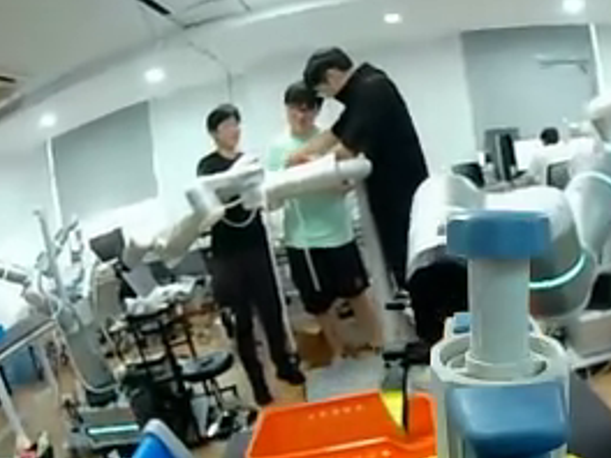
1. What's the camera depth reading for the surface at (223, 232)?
Around 2.9 m
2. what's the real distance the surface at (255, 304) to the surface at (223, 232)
Around 0.5 m
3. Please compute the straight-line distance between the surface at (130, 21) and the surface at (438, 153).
Around 3.7 m
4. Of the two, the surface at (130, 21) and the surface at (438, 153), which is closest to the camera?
The surface at (130, 21)
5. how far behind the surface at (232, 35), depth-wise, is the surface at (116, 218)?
Around 1.8 m
